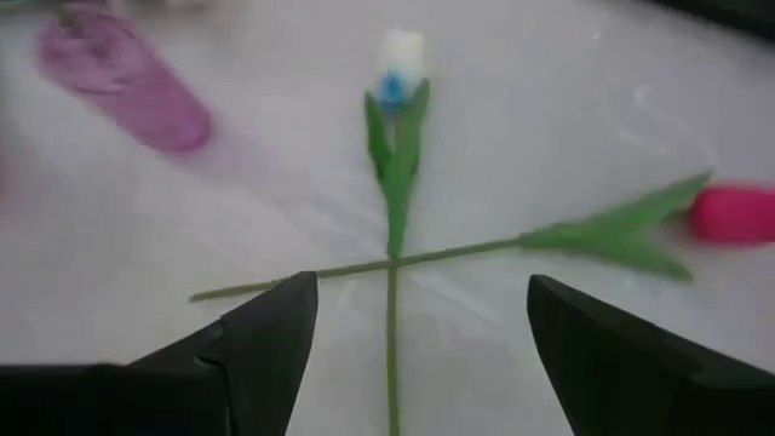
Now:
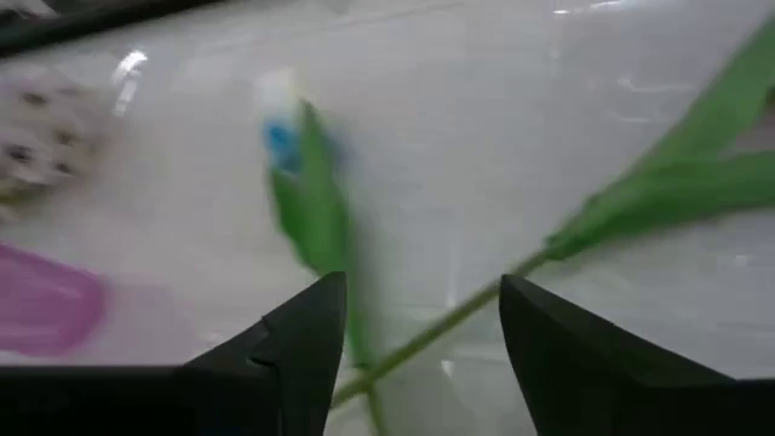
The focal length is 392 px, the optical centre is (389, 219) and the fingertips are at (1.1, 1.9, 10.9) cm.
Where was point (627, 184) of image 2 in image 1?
[579, 227]
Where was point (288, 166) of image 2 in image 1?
[388, 106]
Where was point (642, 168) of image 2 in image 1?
[590, 223]
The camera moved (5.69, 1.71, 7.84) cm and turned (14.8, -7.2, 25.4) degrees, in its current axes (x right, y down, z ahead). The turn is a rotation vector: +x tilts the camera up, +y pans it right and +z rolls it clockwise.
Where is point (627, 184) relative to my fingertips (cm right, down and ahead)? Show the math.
In image 1: (579, 227)
Lens distortion: small
Corrected for the turn = (579, 227) rotated by (-14.8, 7.2, -25.4) degrees = (652, 229)
Parallax in y = 229 - 184 = 45 px
Pixels from centre = 229 - 219 = 10 px
Depth = (focal length * move down - pixels from centre * move ahead) / parallax = (392 * 1.71 - 10 * 7.84) / 45 = (670.32 - 78.4) / 45 = 591.92 / 45 = 13.2 cm
Right of the camera = (x - centre x) * depth / focal length = (627 - 389) * 13.2 / 392 = 8.0 cm
Down from the camera = (y - centre y) * depth / focal length = (184 - 219) * 13.2 / 392 = -1.2 cm
Offset = (right, down, depth) - fingertips = (8.0, -1.2, 13.2) - (1.1, 1.9, 10.9) = (6.9, -3.1, 2.3) cm
Between the fingers? no
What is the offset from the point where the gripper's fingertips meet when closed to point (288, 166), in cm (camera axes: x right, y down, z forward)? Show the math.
In image 1: (388, 106)
Lens distortion: small
Corrected for the turn = (388, 106) rotated by (-14.8, 7.2, -25.4) degrees = (410, 207)
Parallax in x = 410 - 288 = 122 px
Pixels from centre = 410 - 389 = 21 px
Depth = (focal length * move right - pixels from centre * move ahead) / parallax = (392 * 5.69 - 21 * 7.84) / 122 = (2230.48 - 164.64) / 122 = 2065.84 / 122 = 16.9 cm
Right of the camera = (x - centre x) * depth / focal length = (288 - 389) * 16.9 / 392 = -4.4 cm
Down from the camera = (y - centre y) * depth / focal length = (166 - 219) * 16.9 / 392 = -2.3 cm
Offset = (right, down, depth) - fingertips = (-4.4, -2.3, 16.9) - (1.1, 1.9, 10.9) = (-5.5, -4.2, 6.0) cm
Between the fingers? no
